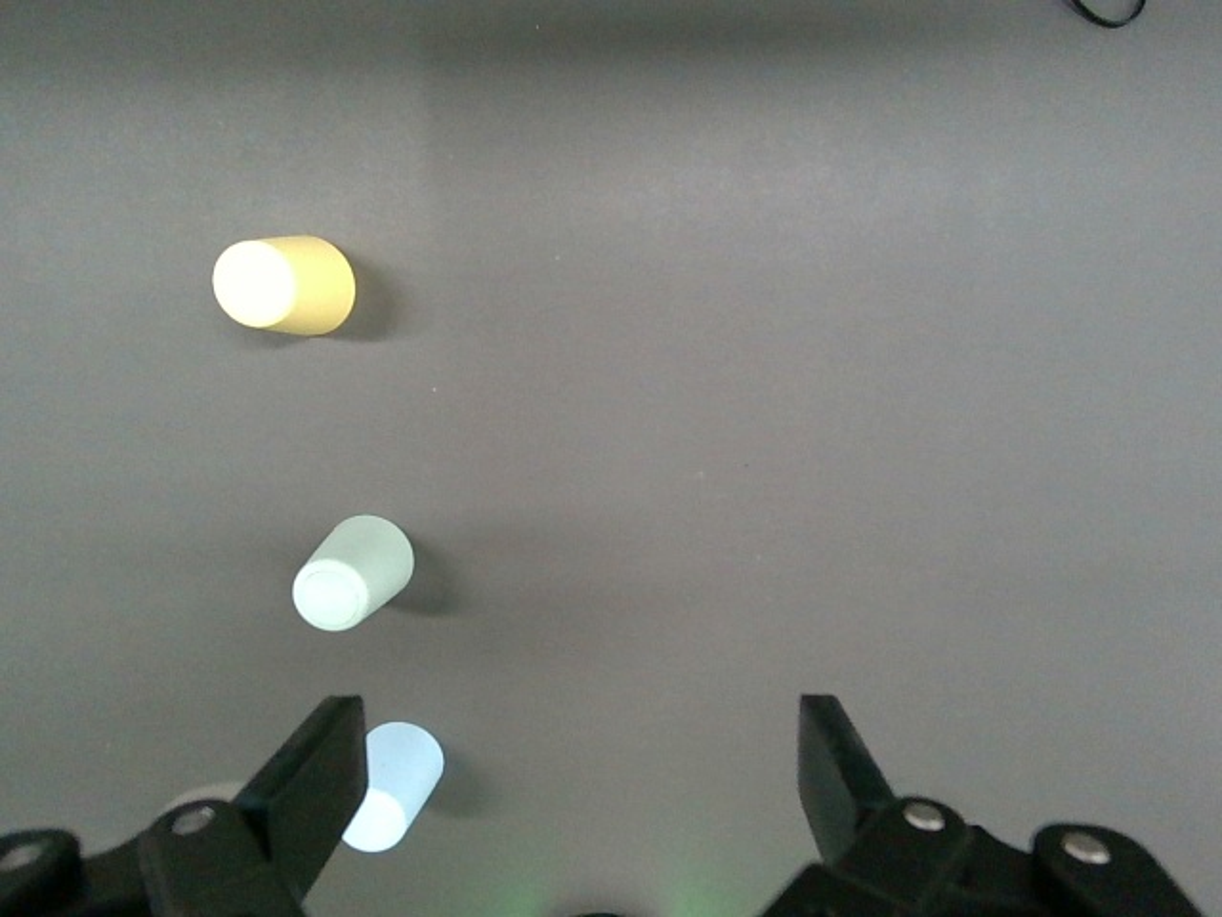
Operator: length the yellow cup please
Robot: About 4 inches.
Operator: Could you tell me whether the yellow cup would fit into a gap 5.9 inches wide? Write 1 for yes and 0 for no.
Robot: 1
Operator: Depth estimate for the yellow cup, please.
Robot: About 19 inches.
